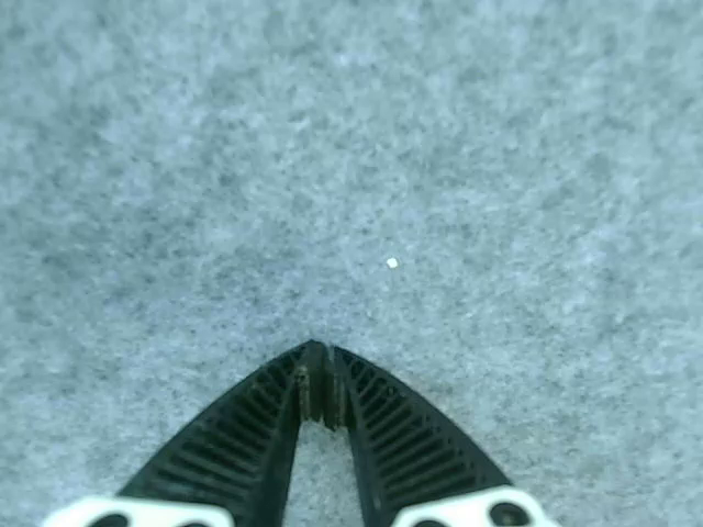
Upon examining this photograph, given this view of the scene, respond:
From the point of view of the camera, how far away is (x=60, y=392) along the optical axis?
0.479 ft

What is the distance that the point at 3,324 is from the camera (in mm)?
139

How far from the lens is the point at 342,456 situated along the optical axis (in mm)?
145

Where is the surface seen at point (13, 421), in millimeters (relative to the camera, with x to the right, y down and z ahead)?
(-106, 47, 149)

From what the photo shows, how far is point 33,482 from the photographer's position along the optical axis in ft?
0.509

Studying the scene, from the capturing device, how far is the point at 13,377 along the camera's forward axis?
5.69 inches

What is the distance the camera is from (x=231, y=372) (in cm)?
14.1

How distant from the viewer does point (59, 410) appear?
148 mm

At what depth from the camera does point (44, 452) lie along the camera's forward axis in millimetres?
152

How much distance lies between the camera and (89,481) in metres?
0.155
